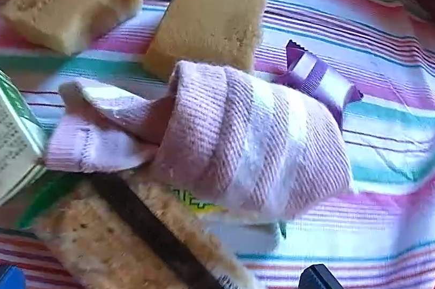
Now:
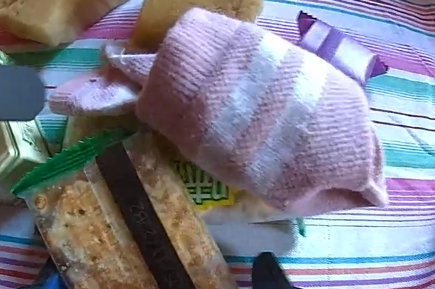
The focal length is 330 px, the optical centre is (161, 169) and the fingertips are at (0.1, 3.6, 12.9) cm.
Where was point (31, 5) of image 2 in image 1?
[48, 13]
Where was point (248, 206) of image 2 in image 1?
[242, 214]
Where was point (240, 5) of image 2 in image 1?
[244, 37]
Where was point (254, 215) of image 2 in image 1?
[244, 220]
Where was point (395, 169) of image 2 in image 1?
[363, 184]
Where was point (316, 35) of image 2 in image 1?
[304, 67]
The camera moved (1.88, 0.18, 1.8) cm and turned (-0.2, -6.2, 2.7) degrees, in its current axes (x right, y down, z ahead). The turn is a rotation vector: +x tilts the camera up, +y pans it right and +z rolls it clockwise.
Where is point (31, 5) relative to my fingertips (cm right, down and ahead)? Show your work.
Same point in image 1: (48, 13)
Lens distortion: too large to triangulate
Estimated depth ≈ 14.1 cm
Right of the camera ≈ -6.5 cm
Down from the camera ≈ -8.3 cm
From the fingertips = (right, down, depth) − fingertips = (-6.5, -8.3, 14.1) − (0.1, 3.6, 12.9) = (-6.6, -11.9, 1.2) cm
Between the fingers? no
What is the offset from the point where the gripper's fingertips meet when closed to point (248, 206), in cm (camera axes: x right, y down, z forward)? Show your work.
Same point in image 1: (242, 214)
Lens distortion: small
With the camera's turn undone = (242, 214) rotated by (0.2, 6.2, -2.7) degrees = (283, 209)
Disparity in x = 283 − 248 = 35 px
Pixels from centre = 283 − 161 = 122 px
Depth = (focal length × move right − pixels from centre × move ahead) / disparity = (330 × 1.88 − 122 × 1.8) / 35 = (620.4 − 219.6) / 35 = 400.8 / 35 = 11.5 cm
Right of the camera = (x − centre x) × depth / focal length = (248 − 161) × 11.5 / 330 = 3.0 cm
Down from the camera = (y − centre y) × depth / focal length = (206 − 169) × 11.5 / 330 = 1.3 cm
From the fingertips = (right, down, depth) − fingertips = (3.0, 1.3, 11.5) − (0.1, 3.6, 12.9) = (2.9, -2.3, -1.4) cm
Between the fingers? no
